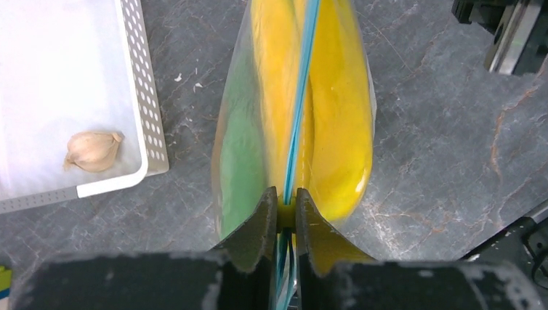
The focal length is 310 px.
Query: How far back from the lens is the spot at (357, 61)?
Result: Roughly 187 millimetres from the viewpoint.
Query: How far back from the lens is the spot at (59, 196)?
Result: Roughly 282 millimetres from the viewpoint.
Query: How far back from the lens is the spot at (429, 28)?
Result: Roughly 370 millimetres from the viewpoint.
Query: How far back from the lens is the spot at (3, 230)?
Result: Roughly 363 millimetres from the viewpoint.
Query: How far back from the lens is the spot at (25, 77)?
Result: Roughly 375 millimetres from the viewpoint.
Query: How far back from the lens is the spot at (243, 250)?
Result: Roughly 80 millimetres from the viewpoint.
